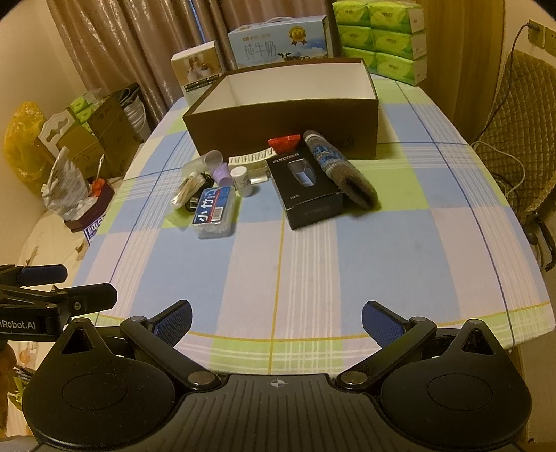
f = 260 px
[INFO] the brown box seen at (288,113) depth (from camera): 35.1 cm
[INFO] real distance the spot at (331,90) to the upright white bottle seen at (242,181): 32.8 cm
[INFO] depth reading for the upright white bottle seen at (242,181): 38.2 cm
[INFO] depth at the spot at (246,157): 41.6 cm
[INFO] Euclidean distance the spot at (189,222) to the cotton swab case seen at (214,212): 6.7 cm
[INFO] distance camera to the cotton swab case seen at (214,212): 36.0 cm
[INFO] range to the spot at (304,304): 28.1 cm
[INFO] Euclidean distance the spot at (337,242) to the brown box seen at (288,113): 20.1 cm
